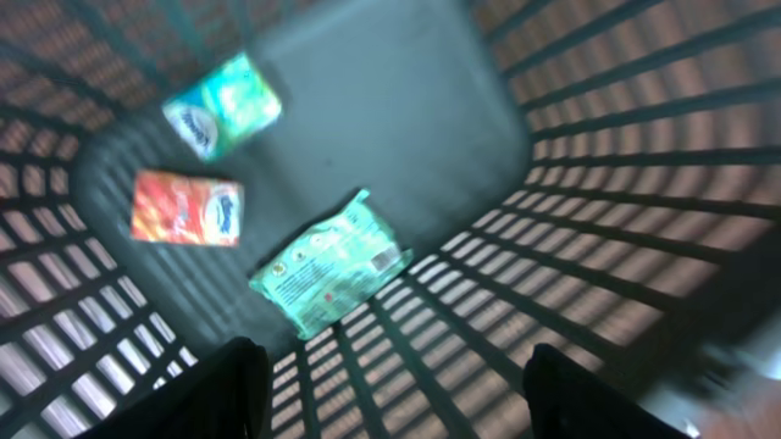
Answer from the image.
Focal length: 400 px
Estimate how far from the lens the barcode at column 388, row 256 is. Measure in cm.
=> about 35.0 centimetres
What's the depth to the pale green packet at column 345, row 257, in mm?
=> about 337 millimetres
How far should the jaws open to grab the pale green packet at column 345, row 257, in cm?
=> about 7.7 centimetres
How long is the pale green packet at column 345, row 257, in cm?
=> about 11.3 centimetres
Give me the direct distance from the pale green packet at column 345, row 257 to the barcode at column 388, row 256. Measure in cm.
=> about 3.8 centimetres
